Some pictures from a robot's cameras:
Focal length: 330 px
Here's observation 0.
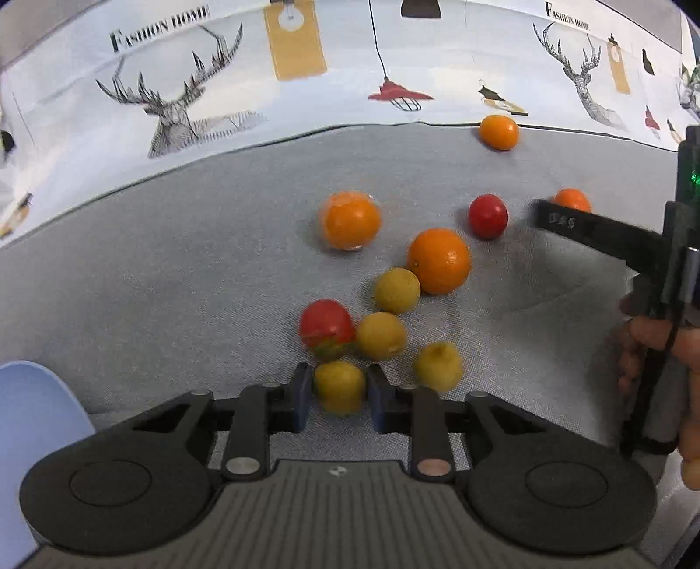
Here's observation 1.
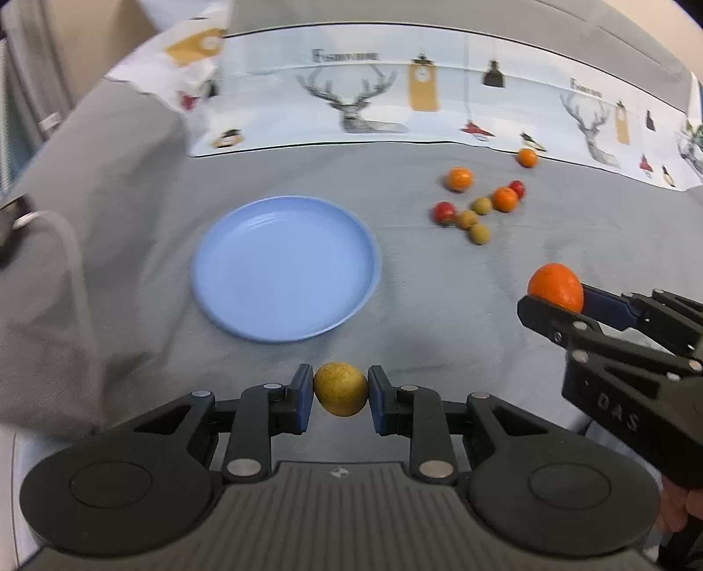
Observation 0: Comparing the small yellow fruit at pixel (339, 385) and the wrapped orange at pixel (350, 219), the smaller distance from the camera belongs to the small yellow fruit.
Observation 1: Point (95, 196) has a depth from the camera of 25.0 cm.
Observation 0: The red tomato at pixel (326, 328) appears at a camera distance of 15.9 cm.
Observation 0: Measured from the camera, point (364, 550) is 3.9 cm away.
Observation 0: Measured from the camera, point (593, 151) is 28.7 cm away.
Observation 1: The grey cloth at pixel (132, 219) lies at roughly 31.0 cm from the camera.
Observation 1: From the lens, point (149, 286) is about 32.4 cm away.
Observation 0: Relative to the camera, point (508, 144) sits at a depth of 25.5 cm.
